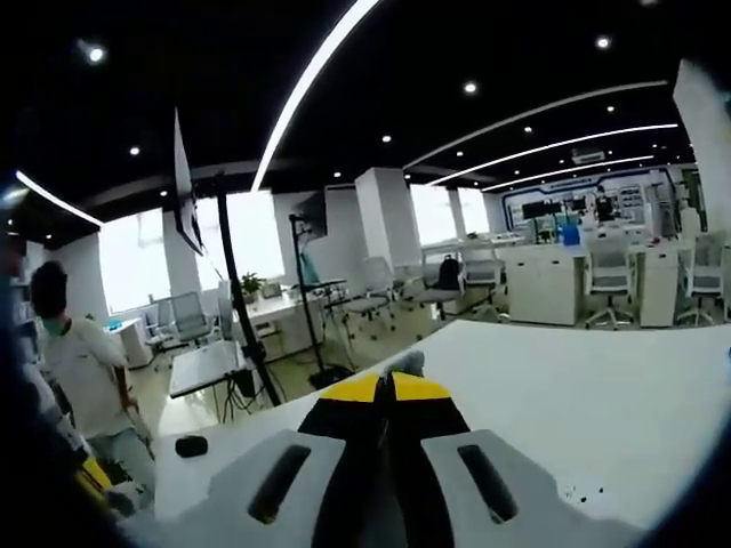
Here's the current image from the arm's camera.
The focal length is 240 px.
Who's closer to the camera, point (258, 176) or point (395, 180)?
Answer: point (258, 176)
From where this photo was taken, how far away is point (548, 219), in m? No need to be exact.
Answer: 4.5
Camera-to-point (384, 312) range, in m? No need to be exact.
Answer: 4.0
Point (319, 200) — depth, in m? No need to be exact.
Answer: 1.7
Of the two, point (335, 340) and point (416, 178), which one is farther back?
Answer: point (416, 178)
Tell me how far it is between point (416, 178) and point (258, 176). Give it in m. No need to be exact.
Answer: 3.5
